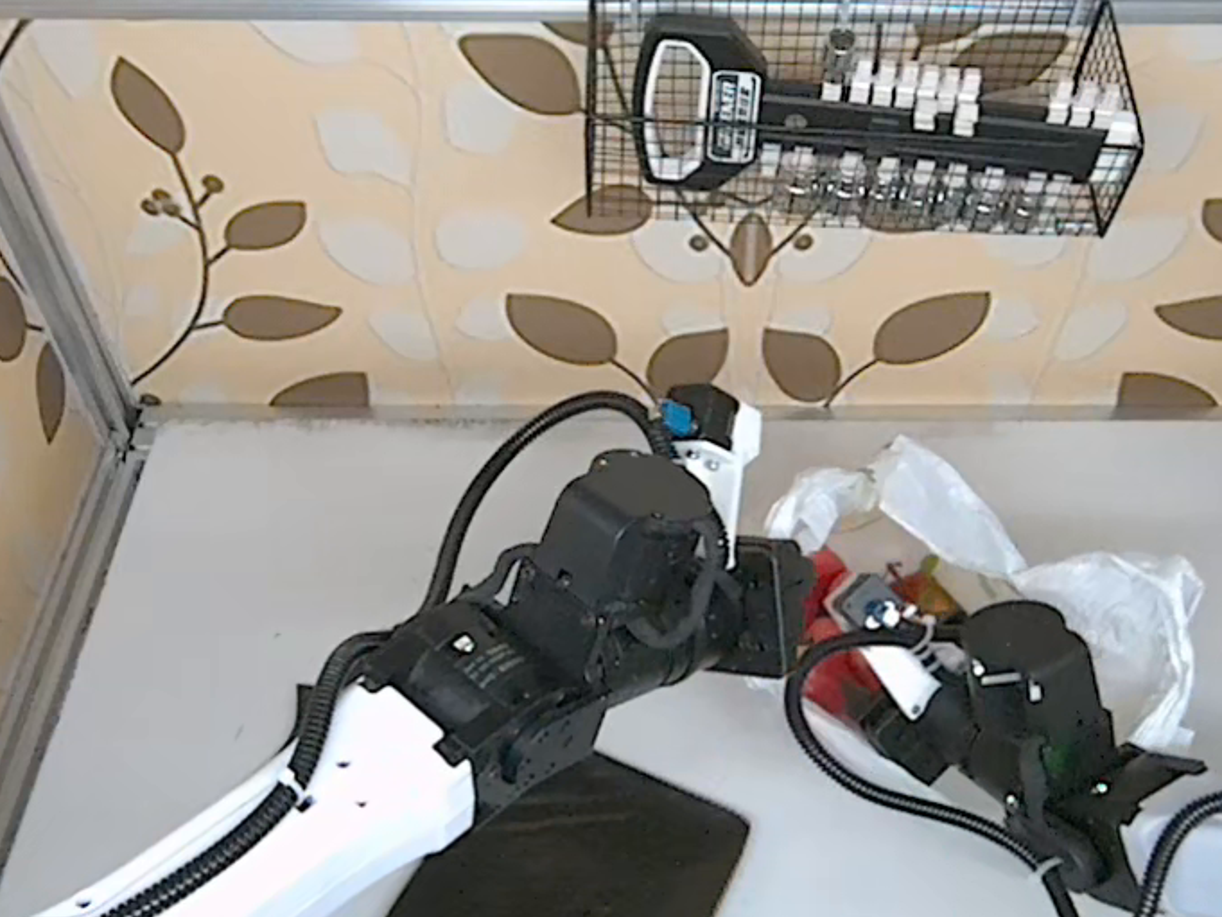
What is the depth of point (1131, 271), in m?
1.140
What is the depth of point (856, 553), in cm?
108.0
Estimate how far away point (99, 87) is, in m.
1.023
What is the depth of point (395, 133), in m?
1.040
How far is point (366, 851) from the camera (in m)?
0.497
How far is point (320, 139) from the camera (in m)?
1.049
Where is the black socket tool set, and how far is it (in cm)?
(711, 117), 86.3 cm
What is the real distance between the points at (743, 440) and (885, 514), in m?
0.229
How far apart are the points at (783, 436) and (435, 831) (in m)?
0.776
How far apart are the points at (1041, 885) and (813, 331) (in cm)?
64.4
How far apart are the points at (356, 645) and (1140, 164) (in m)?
0.606
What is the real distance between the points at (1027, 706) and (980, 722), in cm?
3.5
